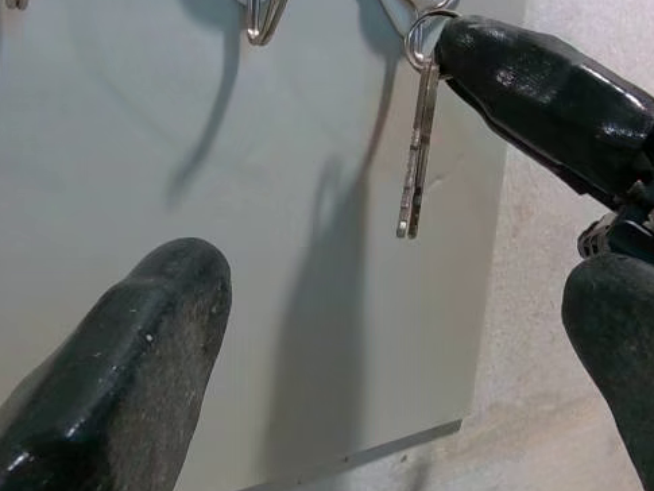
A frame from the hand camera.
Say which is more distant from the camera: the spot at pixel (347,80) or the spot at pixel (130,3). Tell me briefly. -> The spot at pixel (347,80), by depth.
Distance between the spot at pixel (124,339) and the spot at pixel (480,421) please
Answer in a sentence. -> My estimate is 25.2 cm.
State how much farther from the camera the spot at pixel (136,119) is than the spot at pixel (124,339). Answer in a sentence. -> The gap is 9.0 cm.
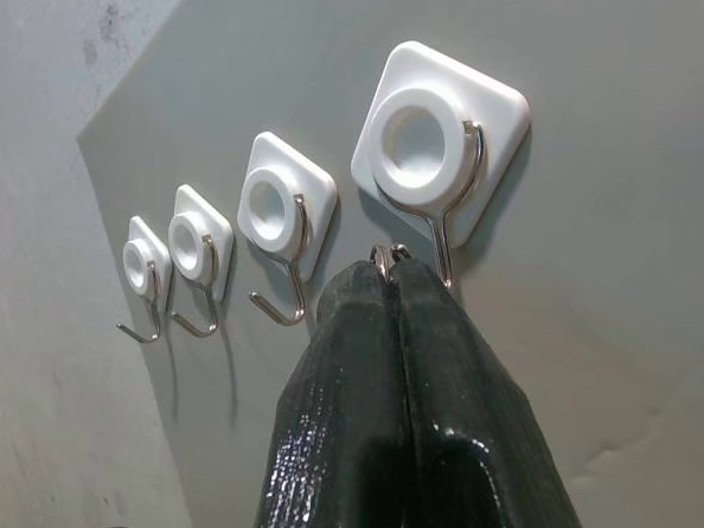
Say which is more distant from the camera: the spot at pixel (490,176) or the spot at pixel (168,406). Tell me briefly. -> The spot at pixel (168,406), by depth.
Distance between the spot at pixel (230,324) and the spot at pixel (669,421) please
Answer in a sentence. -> My estimate is 15.9 cm.
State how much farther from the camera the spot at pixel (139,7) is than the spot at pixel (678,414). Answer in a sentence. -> The gap is 10.8 cm.
